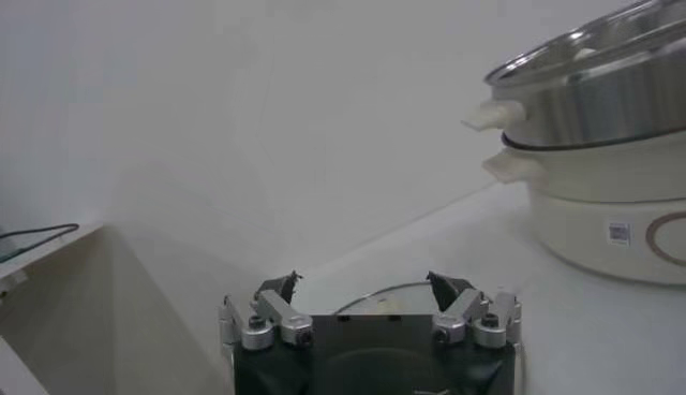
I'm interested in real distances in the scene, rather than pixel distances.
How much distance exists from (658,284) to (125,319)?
2.823 feet

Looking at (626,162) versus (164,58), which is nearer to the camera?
(626,162)

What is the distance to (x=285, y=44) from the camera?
23.05 inches

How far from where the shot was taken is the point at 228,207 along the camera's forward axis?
0.667 meters

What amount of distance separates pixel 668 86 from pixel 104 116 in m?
0.737

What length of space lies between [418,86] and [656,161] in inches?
16.15

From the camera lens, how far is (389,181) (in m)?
0.667

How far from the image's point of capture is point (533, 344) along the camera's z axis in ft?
1.056

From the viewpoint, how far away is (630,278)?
311 mm

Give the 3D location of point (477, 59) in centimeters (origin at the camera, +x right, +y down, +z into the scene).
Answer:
(22.9, -24.0, 60.6)

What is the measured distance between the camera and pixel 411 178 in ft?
2.187

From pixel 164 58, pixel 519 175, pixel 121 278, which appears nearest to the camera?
pixel 519 175

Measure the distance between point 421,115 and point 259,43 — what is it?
0.303 m

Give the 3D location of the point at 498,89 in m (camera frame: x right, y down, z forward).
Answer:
(0.149, -0.105, 0.340)

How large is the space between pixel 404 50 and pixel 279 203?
1.152ft

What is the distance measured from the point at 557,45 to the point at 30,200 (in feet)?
2.905

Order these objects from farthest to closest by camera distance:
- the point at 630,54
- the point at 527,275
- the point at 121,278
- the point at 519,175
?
the point at 121,278 → the point at 527,275 → the point at 519,175 → the point at 630,54

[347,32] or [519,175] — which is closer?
[519,175]

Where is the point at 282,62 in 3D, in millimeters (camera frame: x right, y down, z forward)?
(-105, -229, 594)

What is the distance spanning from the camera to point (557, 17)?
0.590 metres

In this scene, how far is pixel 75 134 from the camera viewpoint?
0.612 meters

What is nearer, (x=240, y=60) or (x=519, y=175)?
(x=519, y=175)

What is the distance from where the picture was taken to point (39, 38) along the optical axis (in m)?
0.565
